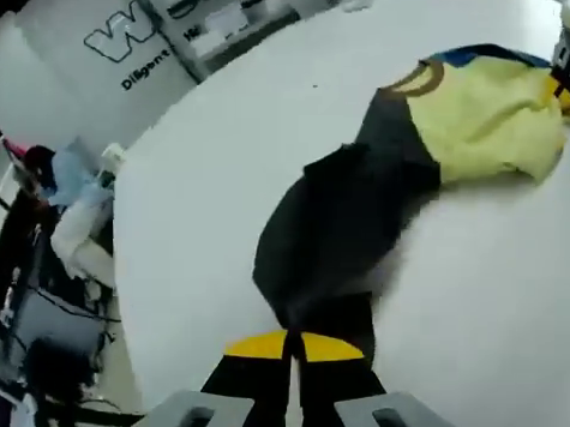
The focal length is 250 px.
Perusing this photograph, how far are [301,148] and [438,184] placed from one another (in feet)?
0.577

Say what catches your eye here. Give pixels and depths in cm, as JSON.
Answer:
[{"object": "garment", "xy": [491, 125], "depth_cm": 17.9}, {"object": "white table", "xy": [502, 292], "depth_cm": 13.0}, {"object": "brown collar", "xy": [415, 78], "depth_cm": 30.4}]

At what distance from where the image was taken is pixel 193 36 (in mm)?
1922

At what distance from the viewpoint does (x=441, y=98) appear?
25.9cm

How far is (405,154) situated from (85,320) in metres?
2.166

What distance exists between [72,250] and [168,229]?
1481 millimetres

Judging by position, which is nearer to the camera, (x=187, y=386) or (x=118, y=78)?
(x=187, y=386)

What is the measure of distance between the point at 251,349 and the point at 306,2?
94.39 inches

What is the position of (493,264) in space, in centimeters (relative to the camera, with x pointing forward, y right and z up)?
(14.5, 16.1, -3.8)

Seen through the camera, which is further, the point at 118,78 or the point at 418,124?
the point at 118,78

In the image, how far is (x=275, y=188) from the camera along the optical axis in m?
0.297

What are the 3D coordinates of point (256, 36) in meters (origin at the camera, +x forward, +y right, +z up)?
(2.018, -0.287, 1.707)

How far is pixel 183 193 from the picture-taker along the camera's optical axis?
392 mm

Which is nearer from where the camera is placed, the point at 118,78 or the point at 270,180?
the point at 270,180

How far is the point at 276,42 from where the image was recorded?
2.445ft

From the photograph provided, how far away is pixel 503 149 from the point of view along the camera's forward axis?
0.165m

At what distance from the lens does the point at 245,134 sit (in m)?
0.407

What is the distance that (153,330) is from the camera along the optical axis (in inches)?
10.24
